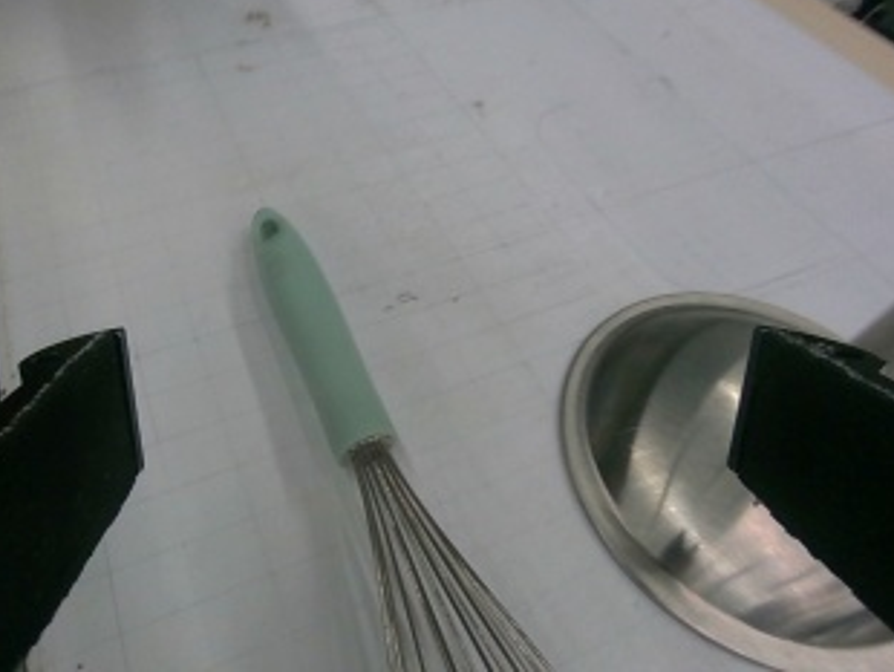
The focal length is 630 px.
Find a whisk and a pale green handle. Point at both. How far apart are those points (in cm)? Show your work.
Whisk: pixel (454, 630), depth ≈ 19.1 cm
Pale green handle: pixel (310, 315), depth ≈ 23.2 cm
Difference in the image plane ≈ 10.8 cm
Depth difference = 23.2 - 19.1 = 4.1 cm
Straight-line distance = √(difference in the image plane² + depth difference²) = √(10.8² + 4.1²) = 11.6 cm
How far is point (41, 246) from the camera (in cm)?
27.7
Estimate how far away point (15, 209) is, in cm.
29.1
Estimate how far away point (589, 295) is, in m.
0.27
